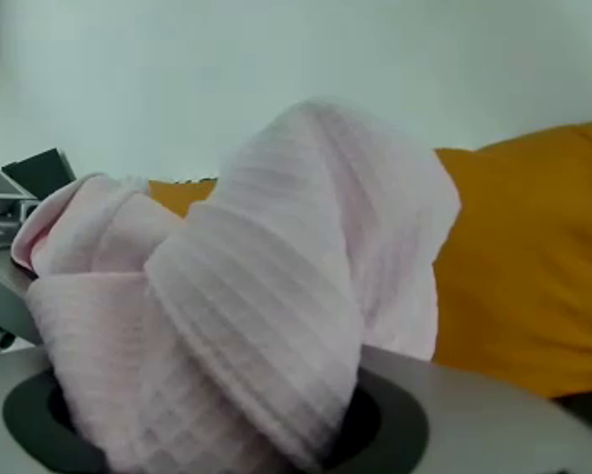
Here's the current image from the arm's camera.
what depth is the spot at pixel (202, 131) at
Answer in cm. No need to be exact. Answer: Looks like 61 cm.
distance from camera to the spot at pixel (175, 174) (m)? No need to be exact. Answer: Roughly 0.75 m from the viewpoint.
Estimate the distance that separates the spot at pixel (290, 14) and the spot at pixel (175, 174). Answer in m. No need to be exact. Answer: About 0.59 m apart.
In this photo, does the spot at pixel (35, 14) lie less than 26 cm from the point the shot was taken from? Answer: no
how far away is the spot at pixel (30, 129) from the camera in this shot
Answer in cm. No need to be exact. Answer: Roughly 115 cm from the viewpoint.
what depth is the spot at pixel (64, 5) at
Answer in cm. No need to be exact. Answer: I'd estimate 47 cm.
